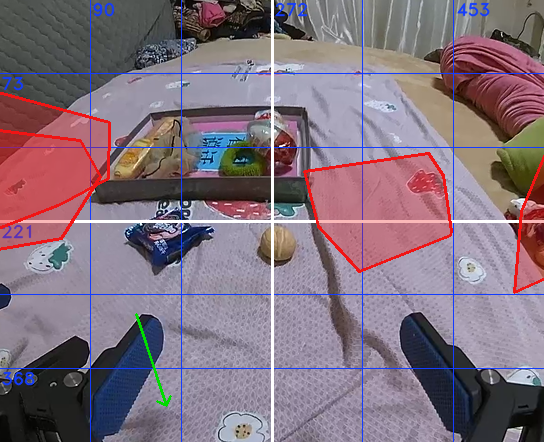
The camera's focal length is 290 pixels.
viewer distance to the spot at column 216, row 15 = 142 cm
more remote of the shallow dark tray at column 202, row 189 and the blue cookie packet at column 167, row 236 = the shallow dark tray
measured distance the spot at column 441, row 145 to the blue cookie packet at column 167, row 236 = 48 cm
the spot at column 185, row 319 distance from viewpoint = 21 cm
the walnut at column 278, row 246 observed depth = 25 cm
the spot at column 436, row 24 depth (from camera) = 193 cm
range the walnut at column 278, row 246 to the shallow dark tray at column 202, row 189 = 14 cm
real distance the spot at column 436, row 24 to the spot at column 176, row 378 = 311 cm
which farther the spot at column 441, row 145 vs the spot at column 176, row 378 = the spot at column 441, row 145
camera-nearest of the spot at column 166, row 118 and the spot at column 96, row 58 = the spot at column 166, row 118
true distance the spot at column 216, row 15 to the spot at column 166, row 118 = 143 cm
